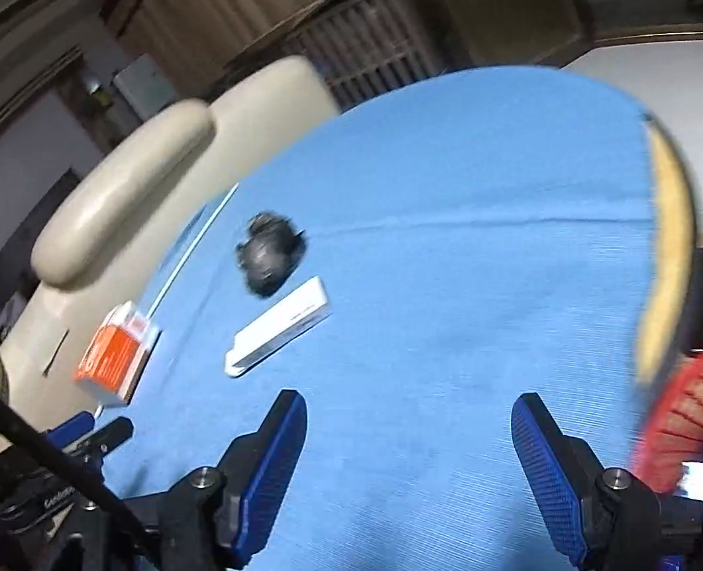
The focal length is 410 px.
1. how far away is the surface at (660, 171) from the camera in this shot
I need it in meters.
About 0.254 m.
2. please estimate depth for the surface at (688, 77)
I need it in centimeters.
About 121.9 cm.
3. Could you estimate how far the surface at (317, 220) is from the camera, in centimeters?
About 51.0 cm.
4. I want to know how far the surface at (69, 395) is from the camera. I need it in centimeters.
About 68.3 cm.
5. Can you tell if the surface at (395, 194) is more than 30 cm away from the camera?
Yes.
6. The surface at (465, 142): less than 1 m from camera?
Yes.
